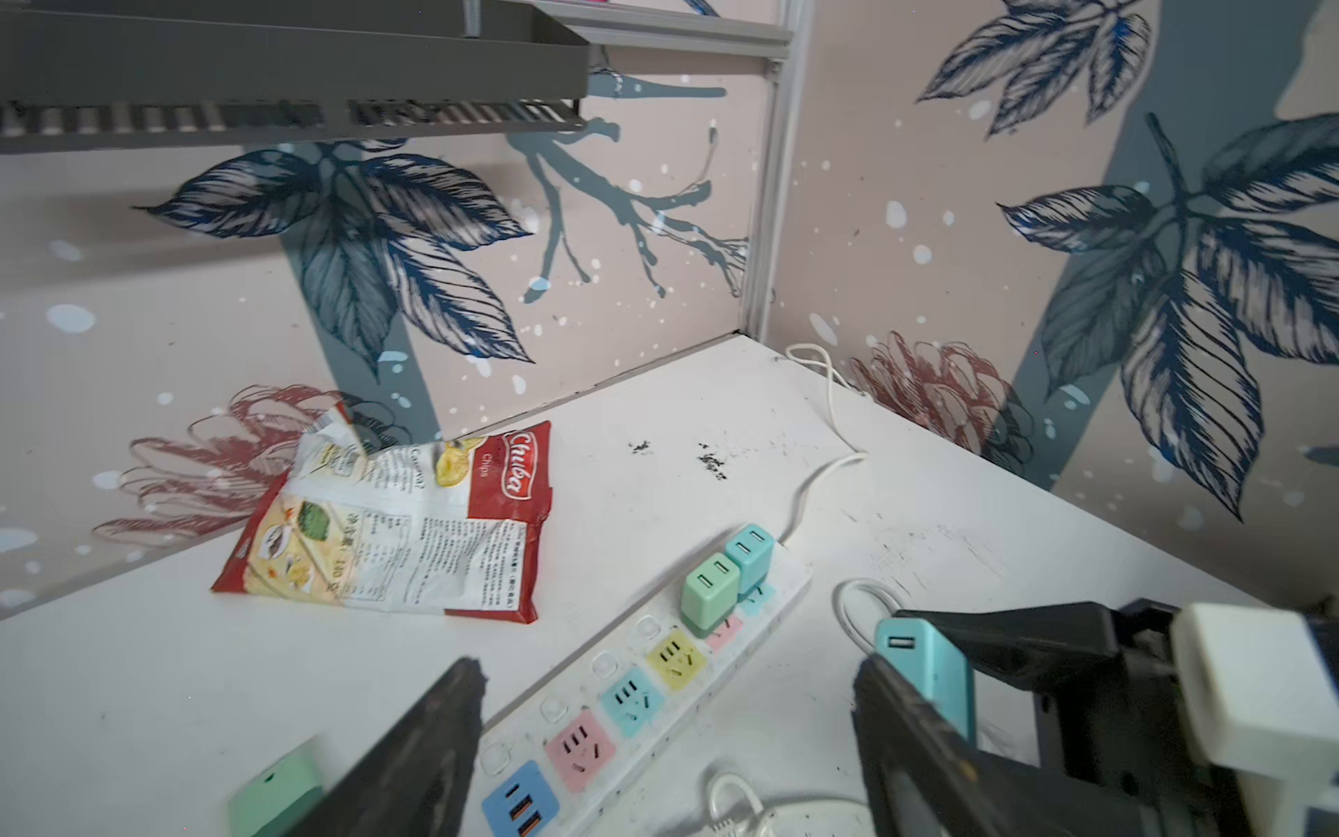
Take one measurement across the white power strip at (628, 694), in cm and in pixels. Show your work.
Physical size ≈ 7.9 cm
Edges: (585, 652), (671, 735)
Size in pixels = sqrt((671 - 585)^2 + (735 - 652)^2) = 120 px
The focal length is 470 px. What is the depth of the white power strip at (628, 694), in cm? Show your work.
Distance = focal length * physical size / size in pixels = 470 * 7.9 / 120 = 30.9 cm
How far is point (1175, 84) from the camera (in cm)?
40.4
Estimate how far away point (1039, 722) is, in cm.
21.8
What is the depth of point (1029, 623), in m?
0.20
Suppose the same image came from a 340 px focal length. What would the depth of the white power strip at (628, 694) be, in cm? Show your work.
Distance = focal length * physical size / size in pixels = 340 * 7.9 / 120 = 22.4 cm
